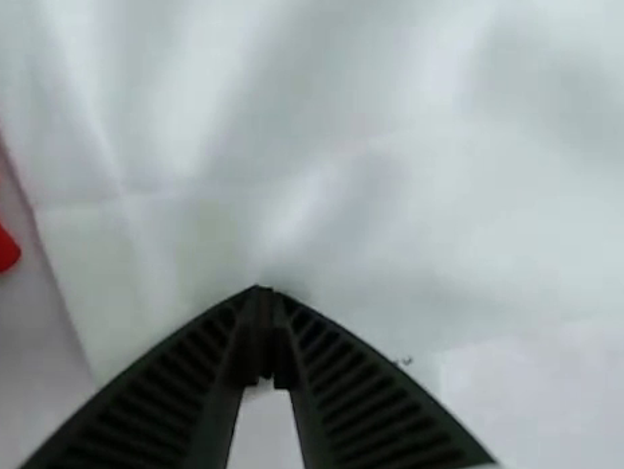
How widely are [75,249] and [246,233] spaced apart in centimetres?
3.5

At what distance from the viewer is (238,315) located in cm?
11.7

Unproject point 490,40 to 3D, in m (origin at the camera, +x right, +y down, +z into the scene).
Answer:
(0.032, -0.035, 0.111)

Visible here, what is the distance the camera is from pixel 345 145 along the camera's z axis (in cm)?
11.7

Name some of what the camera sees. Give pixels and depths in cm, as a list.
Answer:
- white shirt (383,100): 11.4 cm

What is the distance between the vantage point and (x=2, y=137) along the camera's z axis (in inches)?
4.57

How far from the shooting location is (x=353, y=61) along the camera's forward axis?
0.365 ft

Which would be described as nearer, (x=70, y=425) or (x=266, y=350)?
(x=70, y=425)

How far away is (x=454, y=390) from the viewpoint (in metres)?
0.13

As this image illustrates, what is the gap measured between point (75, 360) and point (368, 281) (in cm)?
6.5

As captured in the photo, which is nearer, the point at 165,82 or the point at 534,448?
the point at 165,82

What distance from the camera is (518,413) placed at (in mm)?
134

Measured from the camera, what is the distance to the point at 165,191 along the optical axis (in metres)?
0.12

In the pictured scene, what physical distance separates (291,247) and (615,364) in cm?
7.3

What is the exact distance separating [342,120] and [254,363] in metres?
0.05

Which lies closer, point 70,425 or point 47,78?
point 70,425

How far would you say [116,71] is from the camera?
0.11 m

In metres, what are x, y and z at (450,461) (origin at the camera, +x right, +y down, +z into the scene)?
(0.019, 0.031, 0.085)
